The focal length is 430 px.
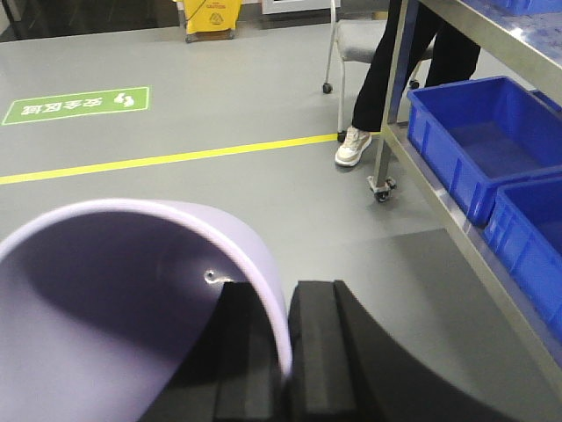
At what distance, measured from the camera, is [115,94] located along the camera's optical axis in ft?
8.37

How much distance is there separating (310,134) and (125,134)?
94.7 cm

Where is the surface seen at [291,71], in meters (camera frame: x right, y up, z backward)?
(0.069, 0.787, -2.739)

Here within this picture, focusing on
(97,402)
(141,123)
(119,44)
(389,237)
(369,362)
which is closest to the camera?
(369,362)

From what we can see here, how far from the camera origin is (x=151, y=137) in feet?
7.23

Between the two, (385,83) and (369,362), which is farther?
(385,83)

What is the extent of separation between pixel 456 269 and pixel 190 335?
5.040 ft

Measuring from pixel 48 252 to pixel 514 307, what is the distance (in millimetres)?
1059

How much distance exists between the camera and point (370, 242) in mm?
1644

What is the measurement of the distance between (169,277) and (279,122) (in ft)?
7.08

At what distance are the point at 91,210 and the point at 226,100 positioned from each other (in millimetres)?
2455

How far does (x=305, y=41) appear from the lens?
3088 millimetres

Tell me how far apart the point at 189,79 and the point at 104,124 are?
0.62m

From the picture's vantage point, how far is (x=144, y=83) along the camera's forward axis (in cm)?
264.8

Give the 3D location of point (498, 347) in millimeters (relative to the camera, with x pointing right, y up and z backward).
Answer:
(659, -458, -1319)

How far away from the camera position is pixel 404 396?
6.7 centimetres

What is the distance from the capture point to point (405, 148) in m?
1.42

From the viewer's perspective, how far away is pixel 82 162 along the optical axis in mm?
2053

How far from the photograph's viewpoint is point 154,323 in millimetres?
162

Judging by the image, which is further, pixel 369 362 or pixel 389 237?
pixel 389 237

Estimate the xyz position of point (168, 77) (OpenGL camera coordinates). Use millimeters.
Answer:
(-692, 734, -2693)

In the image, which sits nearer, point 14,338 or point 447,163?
point 14,338

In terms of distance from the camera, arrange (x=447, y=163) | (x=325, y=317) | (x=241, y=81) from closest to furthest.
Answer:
1. (x=325, y=317)
2. (x=447, y=163)
3. (x=241, y=81)
